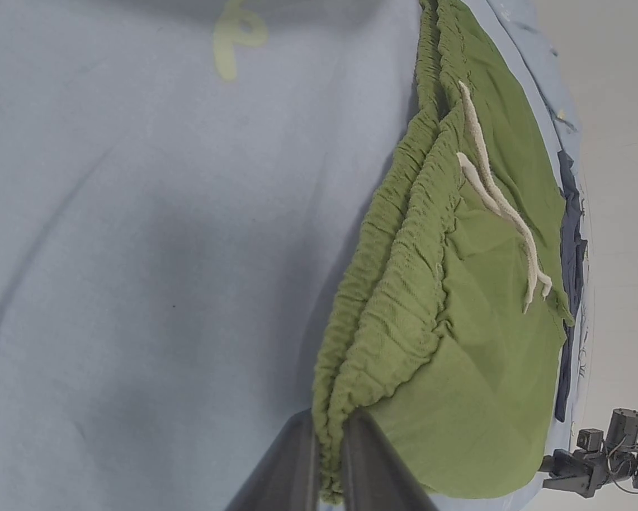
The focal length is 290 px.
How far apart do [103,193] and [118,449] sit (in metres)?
0.072

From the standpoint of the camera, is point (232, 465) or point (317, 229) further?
point (317, 229)

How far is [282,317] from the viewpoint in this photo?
0.098m

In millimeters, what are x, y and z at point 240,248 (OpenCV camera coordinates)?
(-25, -2, 92)

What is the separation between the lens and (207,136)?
3.45 inches

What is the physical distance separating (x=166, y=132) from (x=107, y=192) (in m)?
0.026

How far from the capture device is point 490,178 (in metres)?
0.167

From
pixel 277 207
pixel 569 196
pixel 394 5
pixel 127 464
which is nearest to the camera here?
pixel 127 464

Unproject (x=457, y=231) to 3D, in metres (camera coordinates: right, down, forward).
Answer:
(0.071, -0.013, 0.140)

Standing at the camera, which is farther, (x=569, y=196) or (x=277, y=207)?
(x=569, y=196)

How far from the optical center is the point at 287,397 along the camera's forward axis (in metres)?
0.096

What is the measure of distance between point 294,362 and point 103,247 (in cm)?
7.2

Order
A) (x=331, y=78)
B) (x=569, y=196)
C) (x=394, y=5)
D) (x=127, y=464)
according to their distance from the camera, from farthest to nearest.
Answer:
(x=569, y=196) > (x=394, y=5) > (x=331, y=78) > (x=127, y=464)

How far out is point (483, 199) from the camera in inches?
6.44

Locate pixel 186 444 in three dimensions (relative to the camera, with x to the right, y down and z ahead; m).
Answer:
(-0.041, 0.057, 0.073)

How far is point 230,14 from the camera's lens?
0.094 m

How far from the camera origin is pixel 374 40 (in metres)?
0.149

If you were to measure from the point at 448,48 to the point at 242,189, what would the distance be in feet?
0.607

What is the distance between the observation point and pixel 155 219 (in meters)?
0.076

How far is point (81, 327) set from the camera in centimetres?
6.1

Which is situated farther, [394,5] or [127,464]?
[394,5]

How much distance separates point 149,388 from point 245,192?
0.067m

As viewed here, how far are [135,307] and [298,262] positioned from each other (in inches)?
2.22
